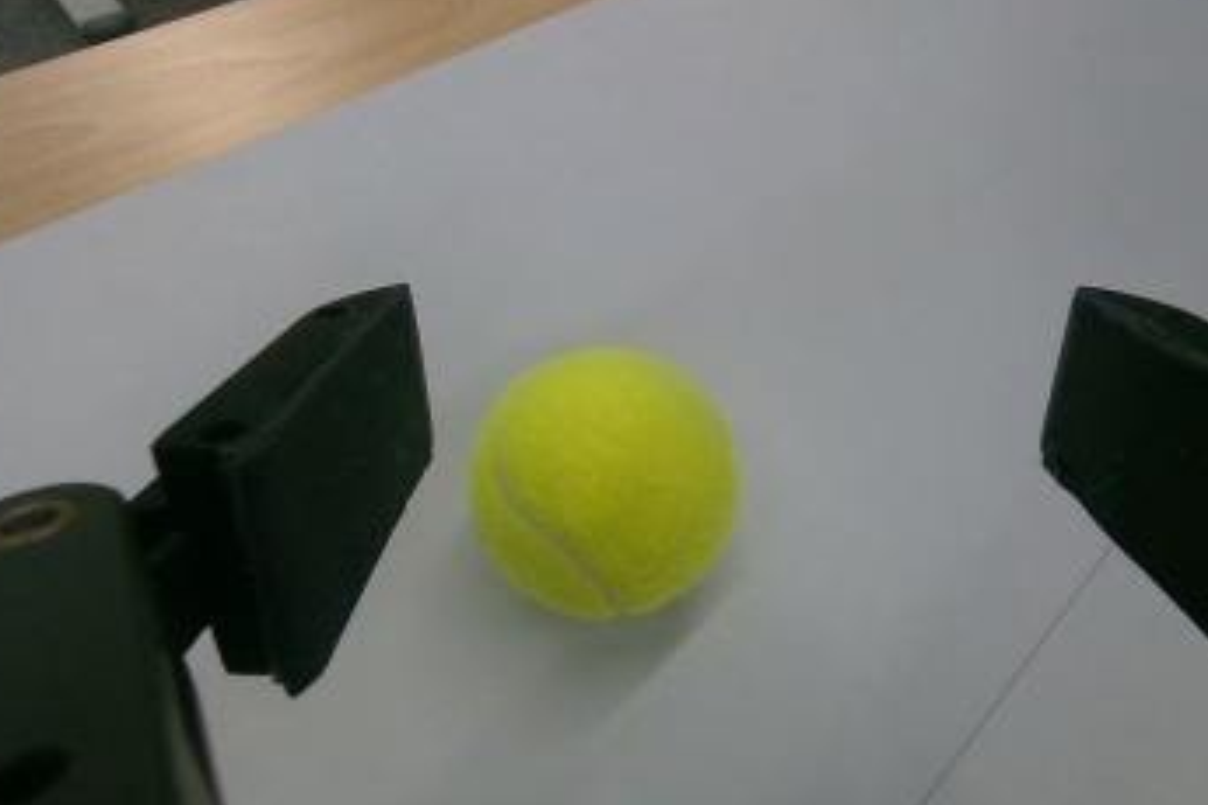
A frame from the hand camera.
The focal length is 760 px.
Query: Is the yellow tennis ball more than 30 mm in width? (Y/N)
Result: Y.
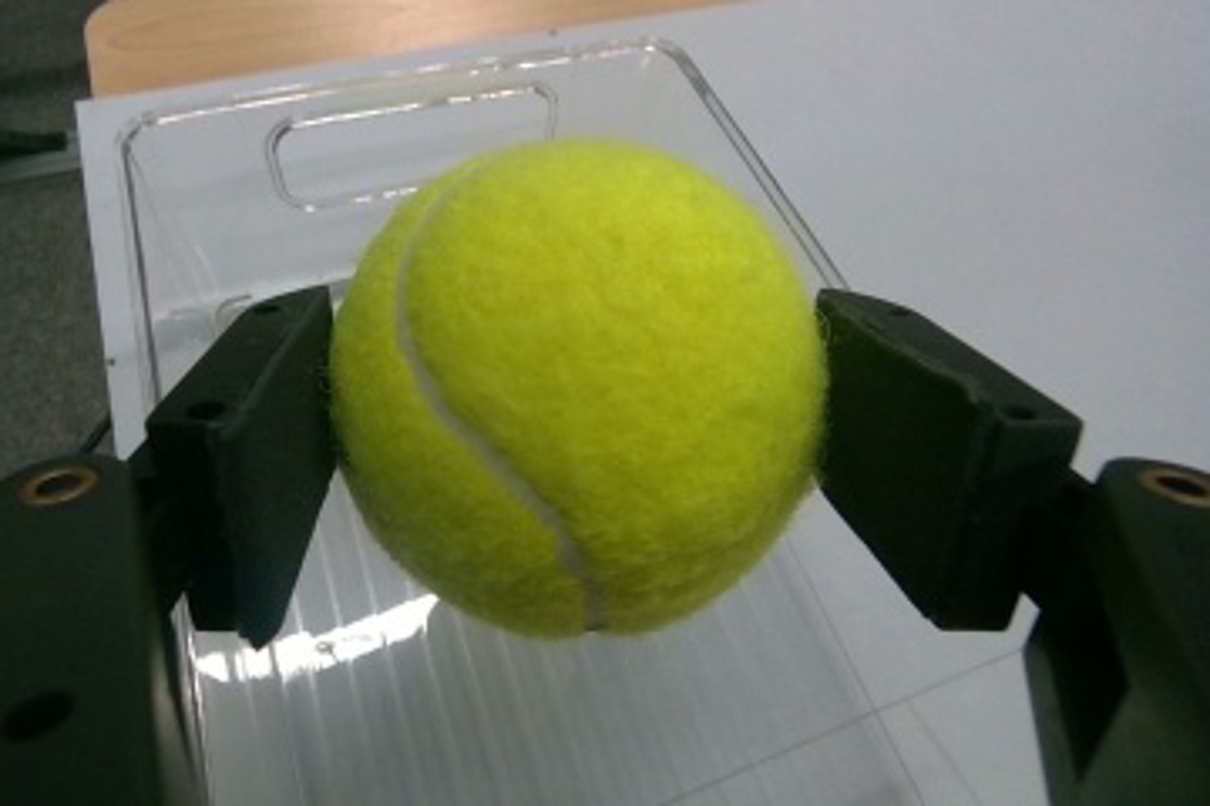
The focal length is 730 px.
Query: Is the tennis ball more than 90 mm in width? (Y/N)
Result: N.
